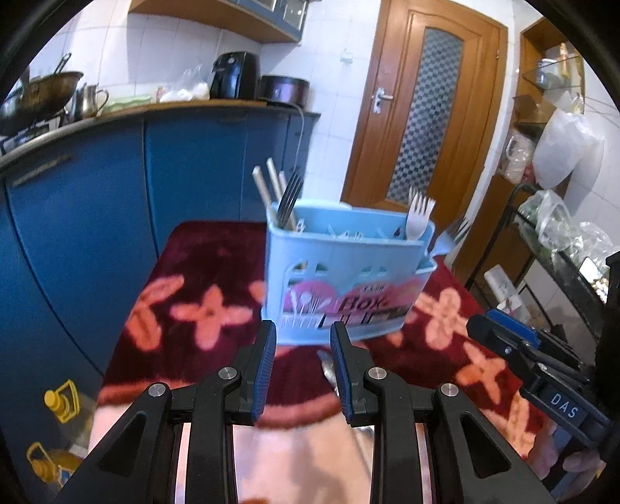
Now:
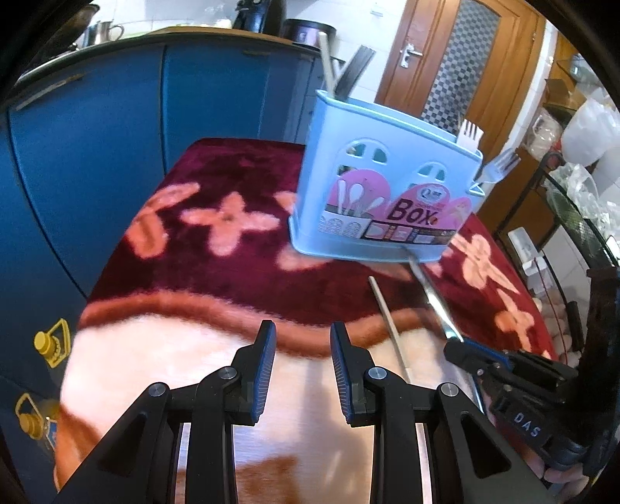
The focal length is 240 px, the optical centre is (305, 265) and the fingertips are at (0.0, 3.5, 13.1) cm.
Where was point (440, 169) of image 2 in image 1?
[380, 266]
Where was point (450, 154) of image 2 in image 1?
[389, 252]
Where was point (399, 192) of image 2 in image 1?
[344, 292]
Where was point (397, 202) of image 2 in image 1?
[344, 299]
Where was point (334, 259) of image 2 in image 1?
[299, 345]
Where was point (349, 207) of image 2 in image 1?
[302, 309]
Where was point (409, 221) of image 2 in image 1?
[361, 309]
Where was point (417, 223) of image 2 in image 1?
[369, 308]
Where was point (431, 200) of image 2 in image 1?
[376, 291]
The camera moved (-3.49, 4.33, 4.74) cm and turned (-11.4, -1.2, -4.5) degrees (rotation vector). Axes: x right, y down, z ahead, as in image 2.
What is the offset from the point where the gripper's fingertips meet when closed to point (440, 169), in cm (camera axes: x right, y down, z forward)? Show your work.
Same point in image 1: (380, 266)
Lens distortion: too large to triangulate
Estimated depth ~ 16.4 cm
Right of the camera ~ 11.2 cm
Down from the camera ~ -7.9 cm
From the fingertips = (right, down, depth) - fingertips = (11.2, -7.9, 16.4) - (0.0, 3.5, 13.1) = (11.2, -11.4, 3.3) cm
Would the fingertips close on that exact spot? no
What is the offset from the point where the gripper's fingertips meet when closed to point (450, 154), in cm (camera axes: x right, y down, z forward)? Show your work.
Same point in image 1: (389, 252)
Lens distortion: too large to triangulate
Estimated depth ~ 15.2 cm
Right of the camera ~ 11.7 cm
Down from the camera ~ -9.0 cm
From the fingertips = (right, down, depth) - fingertips = (11.7, -9.0, 15.2) - (0.0, 3.5, 13.1) = (11.7, -12.5, 2.1) cm
Would the fingertips close on that exact spot? no
